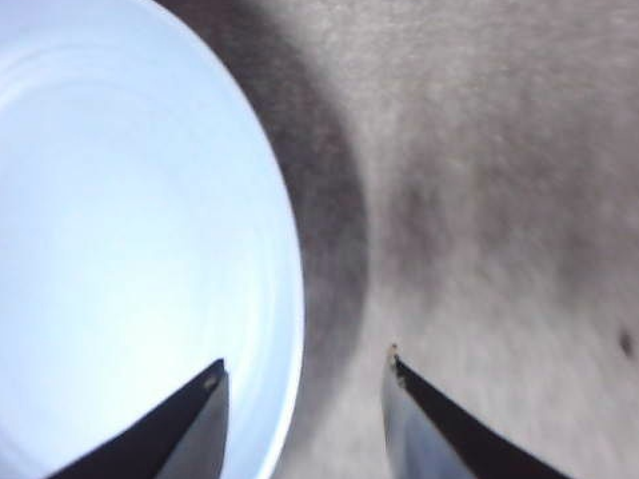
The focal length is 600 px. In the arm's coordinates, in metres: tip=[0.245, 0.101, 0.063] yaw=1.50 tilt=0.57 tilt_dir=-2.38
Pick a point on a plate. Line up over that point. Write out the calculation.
Plate: pixel (84, 230)
Spot straight below the gripper: (395, 358)
Offset right in the picture: about -0.117 m
Offset up in the picture: about 0.039 m
Picture right, in the arm's axes = (cos(yaw), sin(yaw)) = (cos(1.50), sin(1.50)) = (0.071, 0.997)
Picture up, in the arm's axes = (-sin(yaw), cos(yaw)) = (-0.997, 0.071)
Move = offset right * picture right + offset up * picture up = -0.117 * (0.071, 0.997) + 0.039 * (-0.997, 0.071) = (-0.047, -0.114) m
Goal = tip + move = (0.245, 0.101) + (-0.047, -0.114) = (0.198, -0.013) m
Distance to move = sqrt((-0.047)^2 + (-0.114)^2) = 0.123 m
Lined up before the move (within 0.02 m)? 0.123 >= 0.02, so no
